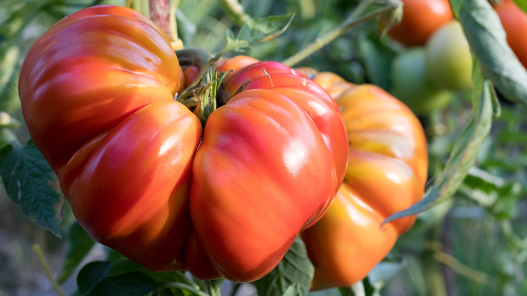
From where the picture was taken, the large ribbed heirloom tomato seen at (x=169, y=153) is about 0.192 meters away.
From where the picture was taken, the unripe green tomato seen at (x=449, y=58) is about 0.376 meters away.
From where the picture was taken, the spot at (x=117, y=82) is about 0.202 meters away.
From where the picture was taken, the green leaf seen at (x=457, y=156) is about 0.227 meters away.
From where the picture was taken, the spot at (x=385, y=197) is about 0.265 meters away.
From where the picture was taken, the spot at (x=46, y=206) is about 0.237 meters away.
